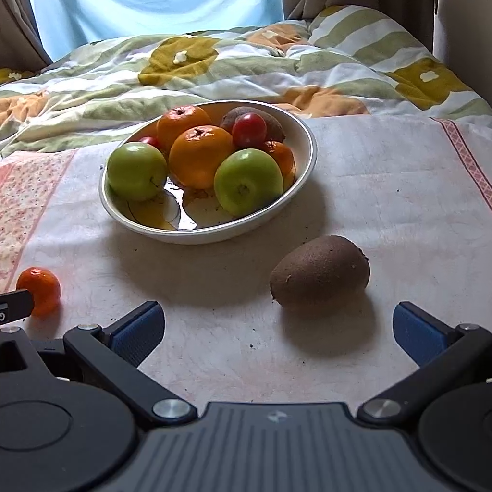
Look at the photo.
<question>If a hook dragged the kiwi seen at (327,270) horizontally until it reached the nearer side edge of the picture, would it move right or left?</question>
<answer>Right.</answer>
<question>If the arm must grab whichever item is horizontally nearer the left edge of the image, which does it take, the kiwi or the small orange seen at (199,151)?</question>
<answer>The small orange.</answer>
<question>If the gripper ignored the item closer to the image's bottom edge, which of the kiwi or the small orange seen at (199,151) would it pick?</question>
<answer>The small orange.</answer>
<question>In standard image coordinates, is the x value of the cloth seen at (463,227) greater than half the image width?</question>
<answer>Yes.</answer>
